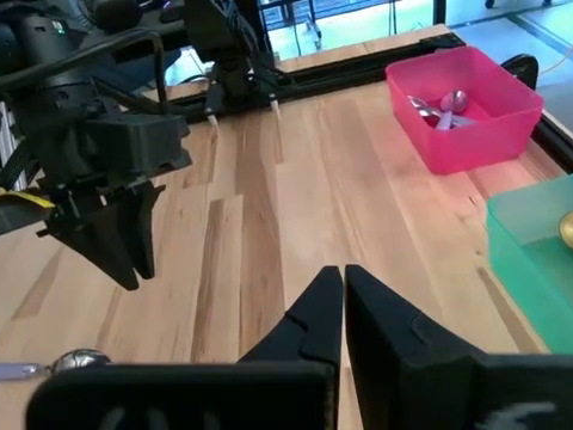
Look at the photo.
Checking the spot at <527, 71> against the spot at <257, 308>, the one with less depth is the spot at <257, 308>.
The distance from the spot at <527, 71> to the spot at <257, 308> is 19.5 inches.
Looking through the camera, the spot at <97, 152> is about 11.0 inches away.
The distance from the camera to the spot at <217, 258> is 16.9 inches.
